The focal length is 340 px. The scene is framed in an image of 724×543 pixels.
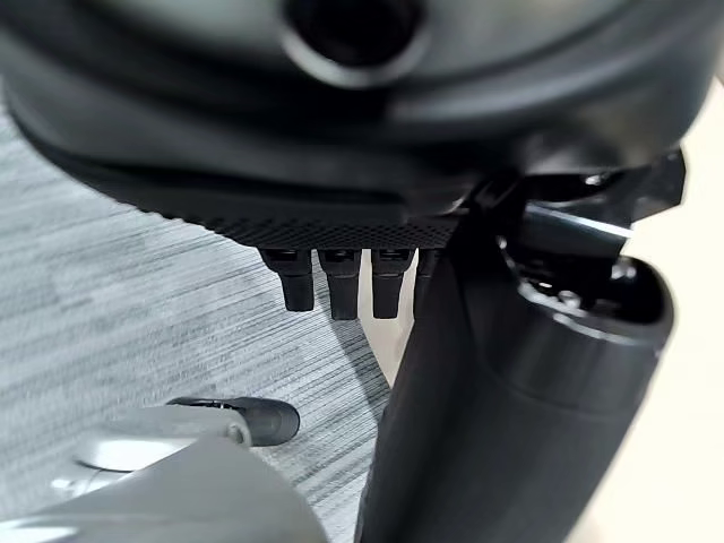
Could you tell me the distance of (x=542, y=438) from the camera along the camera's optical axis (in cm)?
6.2

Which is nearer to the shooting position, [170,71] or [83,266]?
[170,71]

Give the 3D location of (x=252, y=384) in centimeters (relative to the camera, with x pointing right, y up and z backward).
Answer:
(-21.4, -17.0, -58.3)

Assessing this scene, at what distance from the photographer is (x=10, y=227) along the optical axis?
21.57 inches

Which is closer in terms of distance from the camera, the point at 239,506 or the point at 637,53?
the point at 637,53

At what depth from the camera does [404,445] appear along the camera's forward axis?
3.19 inches

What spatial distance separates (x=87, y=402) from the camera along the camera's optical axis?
0.520 m

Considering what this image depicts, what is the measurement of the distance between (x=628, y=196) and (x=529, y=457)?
0.051 m

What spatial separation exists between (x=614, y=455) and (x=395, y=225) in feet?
0.211

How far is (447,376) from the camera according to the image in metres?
0.070

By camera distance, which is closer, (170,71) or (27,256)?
(170,71)

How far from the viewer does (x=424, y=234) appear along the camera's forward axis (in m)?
0.085

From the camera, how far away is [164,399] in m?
0.547

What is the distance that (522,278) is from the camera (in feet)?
0.199

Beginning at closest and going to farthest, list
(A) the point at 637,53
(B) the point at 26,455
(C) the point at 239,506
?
(A) the point at 637,53 → (C) the point at 239,506 → (B) the point at 26,455

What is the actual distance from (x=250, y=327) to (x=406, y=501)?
570mm

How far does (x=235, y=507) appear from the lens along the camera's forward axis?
0.119m

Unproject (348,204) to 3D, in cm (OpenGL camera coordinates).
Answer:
(-0.6, 1.5, -6.5)

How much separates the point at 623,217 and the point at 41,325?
740mm

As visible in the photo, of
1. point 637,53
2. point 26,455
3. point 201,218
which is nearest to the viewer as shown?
point 637,53

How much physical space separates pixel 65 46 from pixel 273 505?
13.7cm

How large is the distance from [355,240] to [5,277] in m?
0.731

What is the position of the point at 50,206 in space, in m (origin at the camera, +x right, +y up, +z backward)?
(-0.550, 0.131, -0.570)
